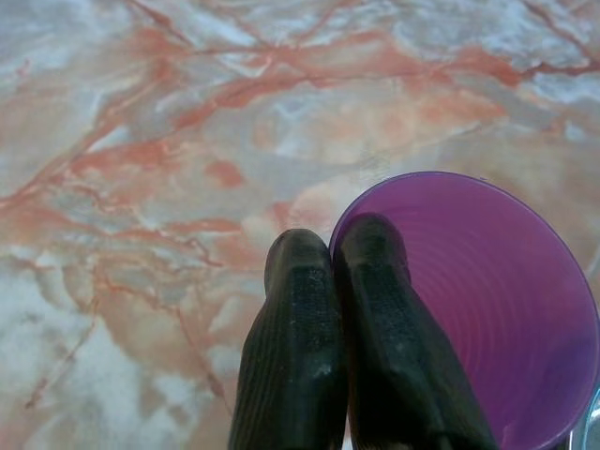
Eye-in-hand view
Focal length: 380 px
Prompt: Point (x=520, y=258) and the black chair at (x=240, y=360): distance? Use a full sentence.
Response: I'd need a view that shows the black chair, and this one doesn't.

Prompt: At what distance from the camera does point (x=139, y=160) appear? Use a full sentence.
Response: The range from the camera to point (x=139, y=160) is 9.8 inches.

